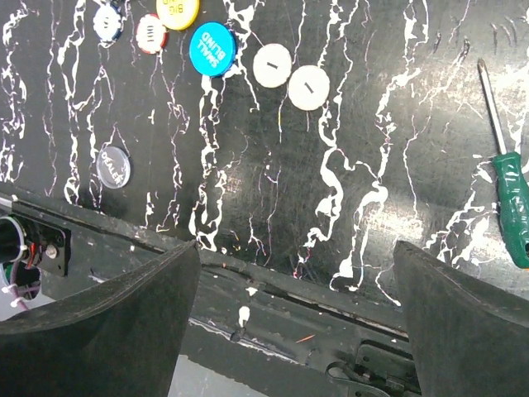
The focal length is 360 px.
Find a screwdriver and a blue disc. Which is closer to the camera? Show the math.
Screwdriver: at (521, 223), depth ≈ 25.6 cm
Blue disc: at (212, 45), depth ≈ 34.7 cm
Compare the depths: 25.6 < 34.7
Answer: screwdriver
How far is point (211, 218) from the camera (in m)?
0.390
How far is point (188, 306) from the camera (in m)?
0.134
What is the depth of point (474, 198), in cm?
28.8
